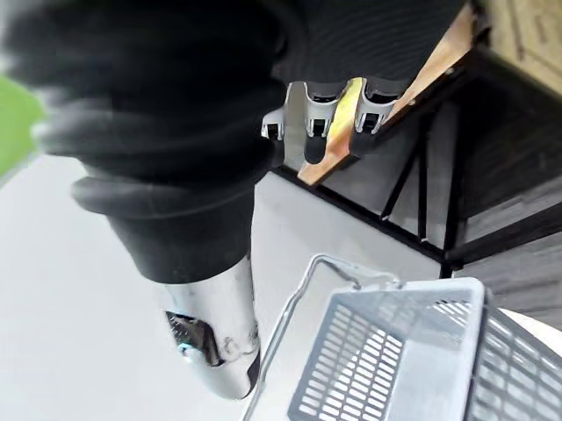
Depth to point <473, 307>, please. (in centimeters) about 26.9 centimeters
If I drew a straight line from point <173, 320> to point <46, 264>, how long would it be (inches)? about 34.9 inches
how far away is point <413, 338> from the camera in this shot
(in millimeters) about 530 millimeters
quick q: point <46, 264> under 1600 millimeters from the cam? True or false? true
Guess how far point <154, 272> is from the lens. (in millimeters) about 79 millimeters
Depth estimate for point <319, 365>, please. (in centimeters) about 52.2 centimeters
